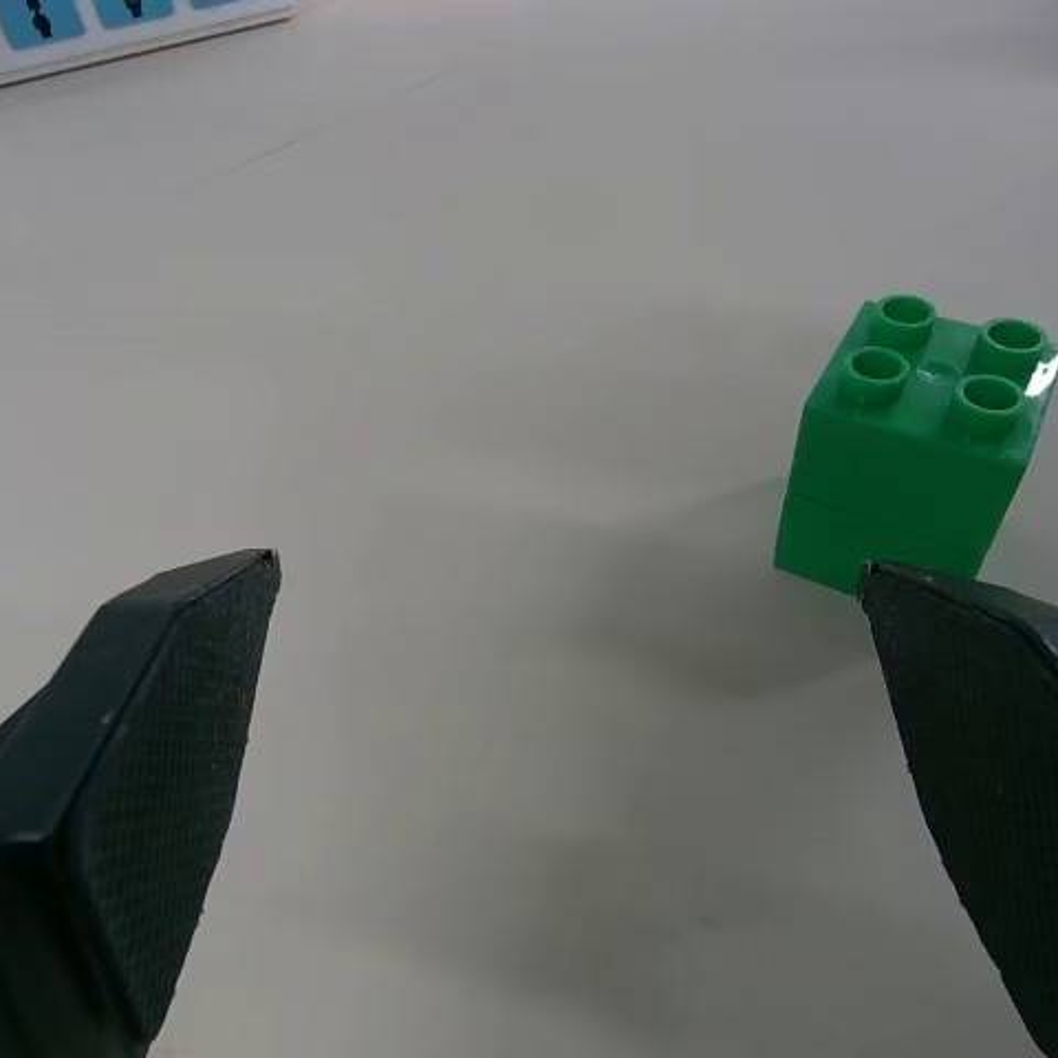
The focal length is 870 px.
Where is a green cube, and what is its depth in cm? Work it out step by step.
Location: (918, 444)
Edges: (802, 412), (1018, 484)
Span in pixels = sqrt((1018 - 802)^2 + (484 - 412)^2) = 228 px
Physical span: about 3.2 cm
Depth = focal length * physical span / span in pixels = 870 * 3.2 / 228 = 12.2 cm
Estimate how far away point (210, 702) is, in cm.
7.9
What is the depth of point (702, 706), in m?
0.139
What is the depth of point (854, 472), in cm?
13.8
